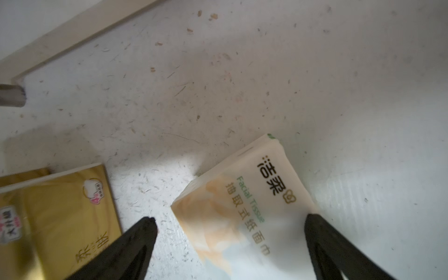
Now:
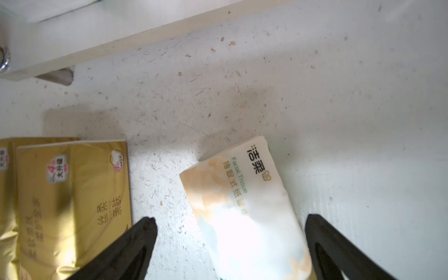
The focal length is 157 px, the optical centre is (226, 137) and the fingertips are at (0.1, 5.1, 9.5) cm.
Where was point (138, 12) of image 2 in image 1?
out of view
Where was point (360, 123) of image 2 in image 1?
[396, 98]
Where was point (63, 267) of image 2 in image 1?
out of view
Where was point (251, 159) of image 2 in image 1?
[264, 176]
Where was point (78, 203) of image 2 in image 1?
[46, 260]
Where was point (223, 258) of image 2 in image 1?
out of view
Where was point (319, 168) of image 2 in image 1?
[347, 164]
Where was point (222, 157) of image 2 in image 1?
[223, 177]
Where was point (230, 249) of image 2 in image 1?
out of view
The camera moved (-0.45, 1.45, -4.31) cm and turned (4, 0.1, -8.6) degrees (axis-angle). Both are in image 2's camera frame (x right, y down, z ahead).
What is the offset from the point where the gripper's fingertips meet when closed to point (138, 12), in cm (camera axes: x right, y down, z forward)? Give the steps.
In image 1: out of view, so can't triangulate
Depth ≈ 14.4 cm
Right of the camera ≈ -8.2 cm
Down from the camera ≈ -10.8 cm
Offset = (right, down, depth) − fingertips = (-8.2, -10.8, 14.4) − (0.1, 5.1, 9.5) = (-8.3, -15.9, 4.9) cm
Would closing now pinch that exact spot? no
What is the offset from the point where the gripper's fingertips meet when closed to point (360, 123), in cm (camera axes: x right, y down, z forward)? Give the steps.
In image 1: (396, 98)
Lens distortion: small
With the camera's turn undone = (396, 98) rotated by (-4, -0.1, 8.6) degrees = (397, 135)
Shift in x = 397 − 360 = 37 px
Pixels from centre = 397 − 226 = 171 px
Depth = (focal length × move right − pixels from centre × move ahead) / shift = (157 × (-0.45) − 171 × (-4.31)) / 37 = (-70.65 − (-737.01)) / 37 = 666.36 / 37 = 18.0 cm
Right of the camera = (x − centre x) × depth / focal length = (360 − 226) × 18.0 / 157 = 15.4 cm
Down from the camera = (y − centre y) × depth / focal length = (123 − 137) × 18.0 / 157 = -1.6 cm
Offset = (right, down, depth) − fingertips = (15.4, -1.6, 18.0) − (0.1, 5.1, 9.5) = (15.3, -6.7, 8.5) cm
Would closing now pinch that exact spot? no
